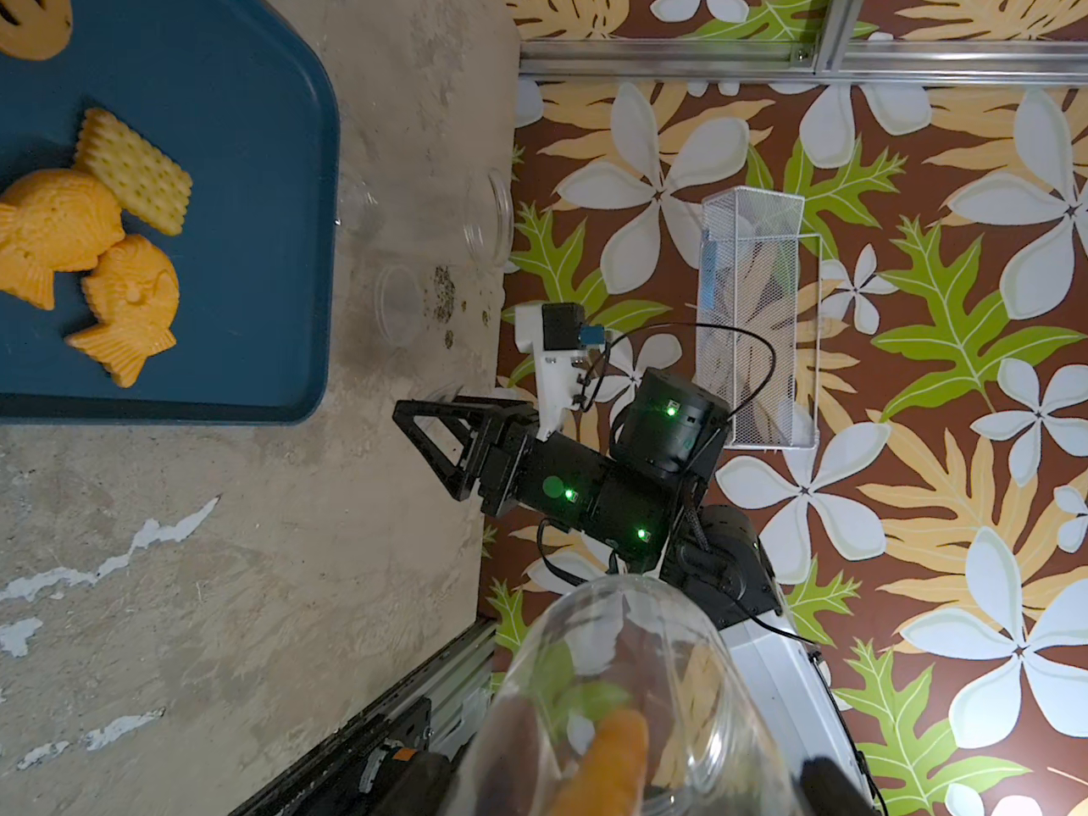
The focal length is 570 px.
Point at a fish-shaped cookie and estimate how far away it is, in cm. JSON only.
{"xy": [49, 227], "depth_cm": 22.4}
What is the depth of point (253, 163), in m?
0.333
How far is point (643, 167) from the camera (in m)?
0.771
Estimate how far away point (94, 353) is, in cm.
25.3
